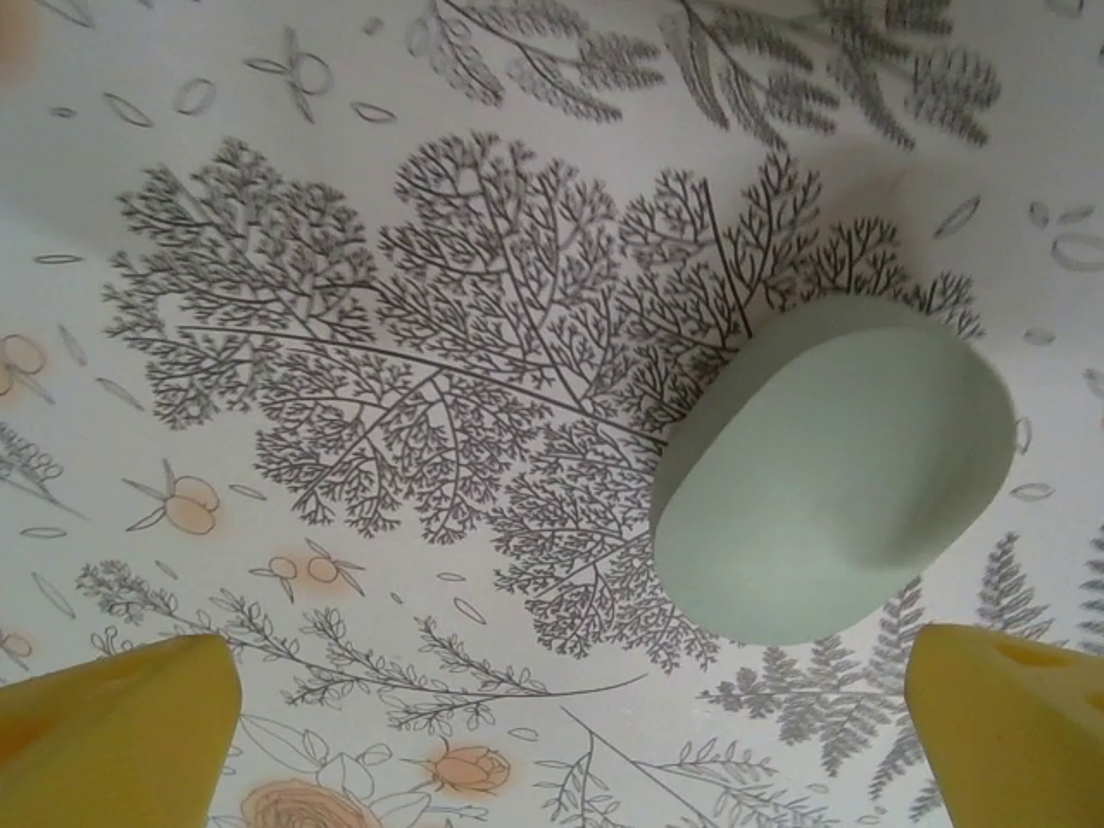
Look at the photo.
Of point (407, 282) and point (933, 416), point (933, 416) is higher.
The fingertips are 1.7 inches off the table.
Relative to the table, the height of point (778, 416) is 0.9 inches.
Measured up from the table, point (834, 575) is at 1.0 inches.
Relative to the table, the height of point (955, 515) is 1.0 inches.
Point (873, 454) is 1.0 inches above the table.
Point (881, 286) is 0.0 inches above the table.
